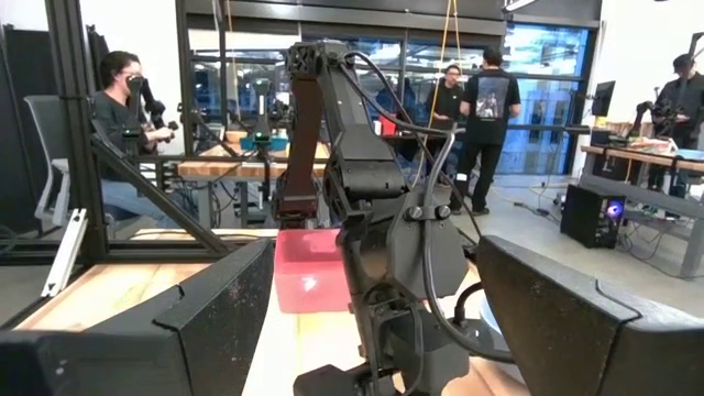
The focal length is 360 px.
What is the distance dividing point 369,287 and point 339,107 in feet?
0.637

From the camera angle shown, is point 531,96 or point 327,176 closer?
point 327,176

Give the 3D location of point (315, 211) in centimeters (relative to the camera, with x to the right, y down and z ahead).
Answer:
(-6.8, 3.3, 68.3)

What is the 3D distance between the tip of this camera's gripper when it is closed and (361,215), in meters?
0.197

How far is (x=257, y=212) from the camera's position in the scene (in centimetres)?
286.8

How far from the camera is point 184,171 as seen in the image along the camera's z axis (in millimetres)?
1656

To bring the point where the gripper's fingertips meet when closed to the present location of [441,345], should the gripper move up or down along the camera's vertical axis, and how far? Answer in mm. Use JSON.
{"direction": "down", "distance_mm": 96}

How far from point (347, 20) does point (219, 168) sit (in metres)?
3.318

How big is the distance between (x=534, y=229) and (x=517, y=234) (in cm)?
29.1

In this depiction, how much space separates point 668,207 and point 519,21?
3.169 metres

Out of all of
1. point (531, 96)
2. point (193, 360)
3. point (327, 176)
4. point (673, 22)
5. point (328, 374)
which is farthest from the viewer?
point (531, 96)

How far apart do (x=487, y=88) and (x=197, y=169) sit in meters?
2.723

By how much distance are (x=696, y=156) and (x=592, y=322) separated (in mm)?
3552

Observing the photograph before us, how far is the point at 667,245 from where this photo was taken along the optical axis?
9.352ft

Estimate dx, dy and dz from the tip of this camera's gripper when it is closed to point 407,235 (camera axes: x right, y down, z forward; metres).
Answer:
(0.030, 0.011, 0.145)

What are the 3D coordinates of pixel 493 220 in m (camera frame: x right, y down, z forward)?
(1.516, 0.276, 3.799)

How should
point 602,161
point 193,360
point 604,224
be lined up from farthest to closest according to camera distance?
1. point 602,161
2. point 604,224
3. point 193,360

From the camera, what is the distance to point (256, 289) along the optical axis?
0.090m

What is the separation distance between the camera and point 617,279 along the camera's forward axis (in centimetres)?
255.7

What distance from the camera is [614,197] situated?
3.032 m

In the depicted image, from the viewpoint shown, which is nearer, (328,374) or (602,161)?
(328,374)

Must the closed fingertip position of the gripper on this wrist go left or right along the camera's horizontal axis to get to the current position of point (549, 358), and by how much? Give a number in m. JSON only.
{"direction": "right", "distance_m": 0.035}

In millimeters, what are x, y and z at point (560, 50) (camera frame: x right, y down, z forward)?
(2892, -1993, 4888)

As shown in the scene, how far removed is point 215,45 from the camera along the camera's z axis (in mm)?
4310

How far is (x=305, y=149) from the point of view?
586mm

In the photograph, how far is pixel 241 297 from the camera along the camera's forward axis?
8.1 centimetres

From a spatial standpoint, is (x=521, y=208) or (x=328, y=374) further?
(x=521, y=208)
